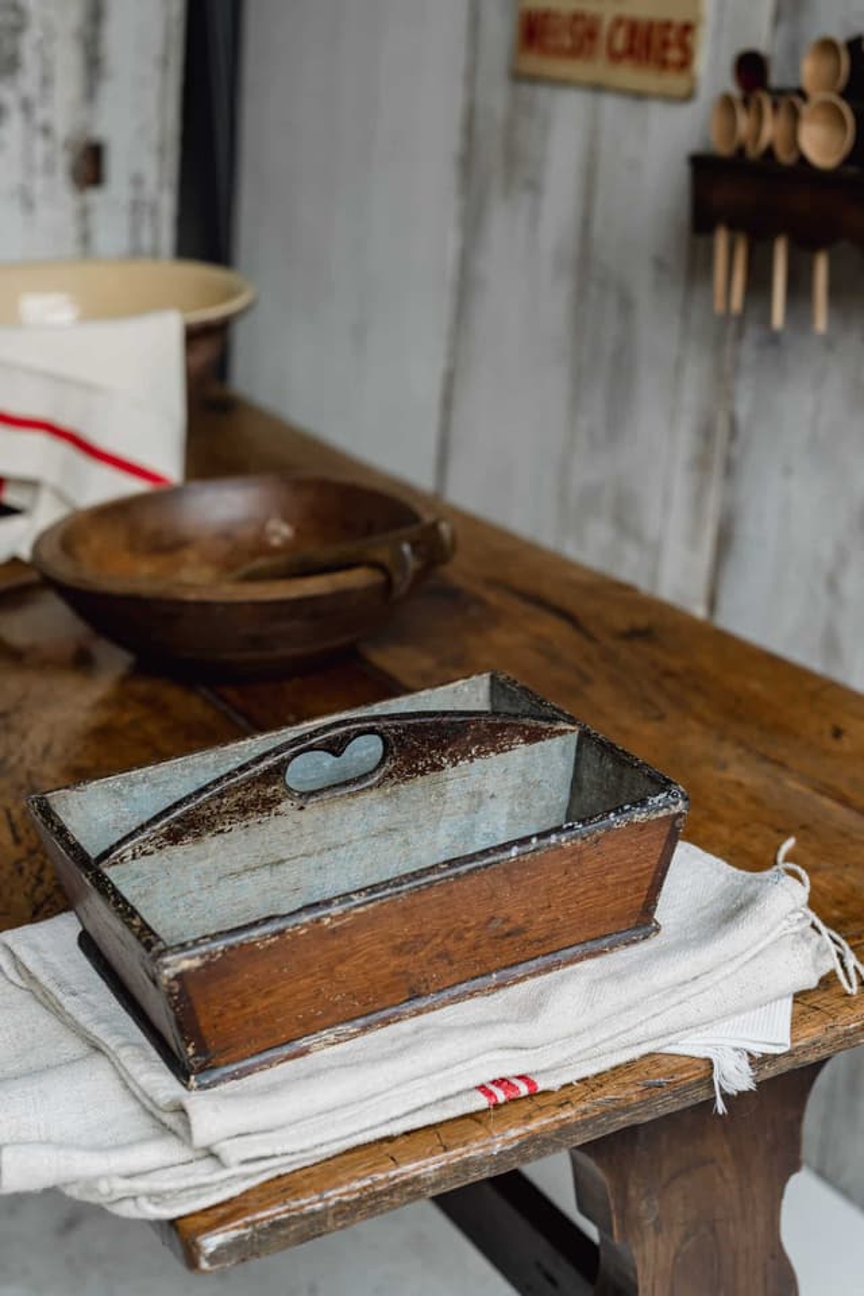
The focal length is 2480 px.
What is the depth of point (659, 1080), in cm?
155.2
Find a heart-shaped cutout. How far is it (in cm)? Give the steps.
Position in the image: (335, 766)
Edges: (285, 782), (382, 748)
Span in the image = √((382 − 285)² + (782 − 748)²) = 103 px
Actual span ≈ 6.9 cm
Depth = focal length × actual span ÷ span in the image = 2480 × 6.9 ÷ 103 = 166.1 cm
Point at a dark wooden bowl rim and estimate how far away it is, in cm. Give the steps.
Position in the image: (209, 590)
Edges: (31, 558), (432, 517)
Span in the image = √((432 − 31)² + (558 − 517)²) = 403 px
Actual span ≈ 32.8 cm
Depth = focal length × actual span ÷ span in the image = 2480 × 32.8 ÷ 403 = 201.8 cm
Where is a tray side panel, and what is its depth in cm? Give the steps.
Position in the image: (420, 942)
Edges: (181, 1019), (671, 849)
Span in the image = √((671 − 181)² + (1019 − 849)²) = 519 px
Actual span ≈ 31.8 cm
Depth = focal length × actual span ÷ span in the image = 2480 × 31.8 ÷ 519 = 152.0 cm
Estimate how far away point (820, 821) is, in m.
1.869
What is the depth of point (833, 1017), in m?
1.616
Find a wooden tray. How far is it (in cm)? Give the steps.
Position in the image: (359, 868)
Edges: (84, 928), (683, 803)
Span in the image = √((683 − 84)² + (928 − 803)²) = 612 px
Actual span ≈ 39.2 cm
Depth = focal length × actual span ÷ span in the image = 2480 × 39.2 ÷ 612 = 158.8 cm
